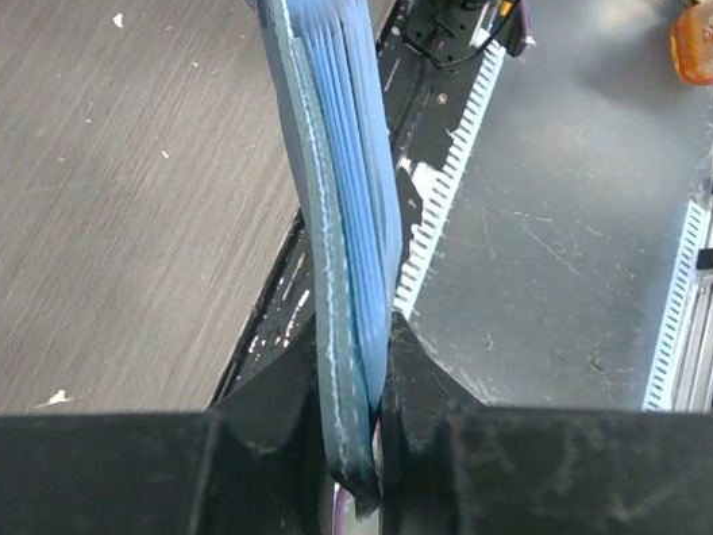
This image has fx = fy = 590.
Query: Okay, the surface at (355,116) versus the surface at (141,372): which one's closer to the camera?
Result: surface at (355,116)
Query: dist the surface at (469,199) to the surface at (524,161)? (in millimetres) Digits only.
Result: 90
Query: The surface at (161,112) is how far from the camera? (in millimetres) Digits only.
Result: 448
